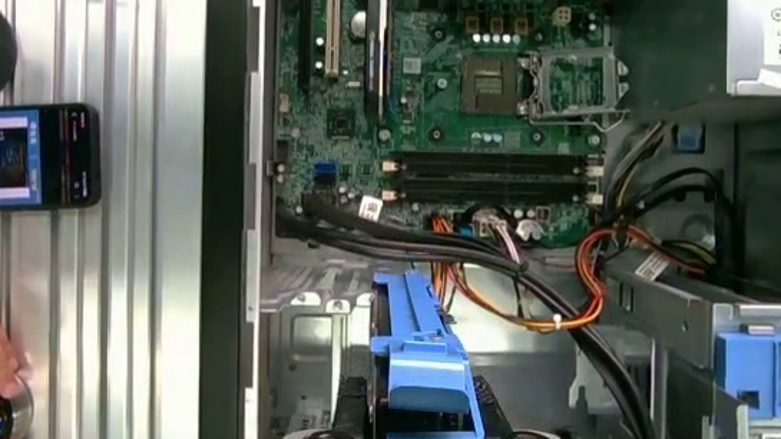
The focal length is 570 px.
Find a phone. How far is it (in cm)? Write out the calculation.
Pixel: (5, 157)
Opposite edges: (10, 108), (13, 208)
Size in the image = √((13 − 10)² + (208 − 108)²) = 100 px
Actual size ≈ 7.7 cm
Distance = focal length × actual size / size in the image = 570 × 7.7 / 100 = 43.9 cm
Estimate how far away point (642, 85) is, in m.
0.377
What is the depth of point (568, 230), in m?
0.424
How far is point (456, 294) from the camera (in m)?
0.441
